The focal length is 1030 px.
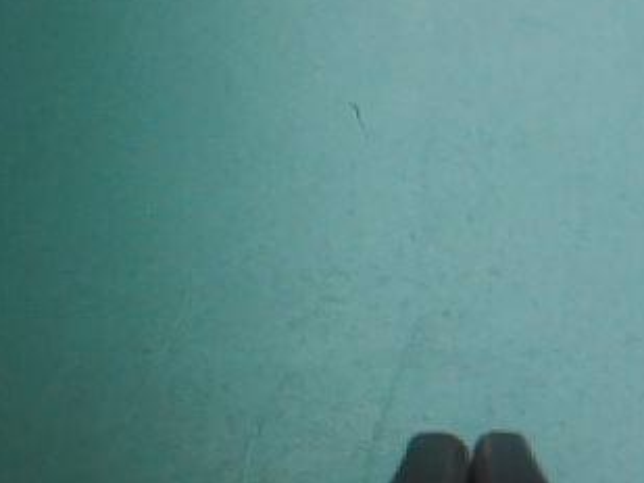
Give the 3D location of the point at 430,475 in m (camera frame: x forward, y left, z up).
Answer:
(0.104, -0.011, -0.024)

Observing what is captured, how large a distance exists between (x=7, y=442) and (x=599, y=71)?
0.836 feet

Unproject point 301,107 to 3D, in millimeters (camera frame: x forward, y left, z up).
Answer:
(402, 8, 52)

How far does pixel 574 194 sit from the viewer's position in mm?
377

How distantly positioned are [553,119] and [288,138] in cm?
10.2

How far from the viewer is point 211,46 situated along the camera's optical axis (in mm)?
415

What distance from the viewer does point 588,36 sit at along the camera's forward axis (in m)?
0.394

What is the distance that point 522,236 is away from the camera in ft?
1.232

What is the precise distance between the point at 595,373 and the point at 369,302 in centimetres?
8.5

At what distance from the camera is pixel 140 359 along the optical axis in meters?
0.381

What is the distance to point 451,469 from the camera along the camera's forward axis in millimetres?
106

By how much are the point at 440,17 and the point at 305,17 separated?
5.4 cm

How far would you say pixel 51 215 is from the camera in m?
0.402

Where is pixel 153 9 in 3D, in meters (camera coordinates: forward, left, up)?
(0.423, 0.066, 0.092)

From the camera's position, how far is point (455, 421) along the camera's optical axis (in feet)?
1.178

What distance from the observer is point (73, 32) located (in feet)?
1.389

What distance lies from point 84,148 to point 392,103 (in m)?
0.118

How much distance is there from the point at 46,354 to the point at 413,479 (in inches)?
11.90
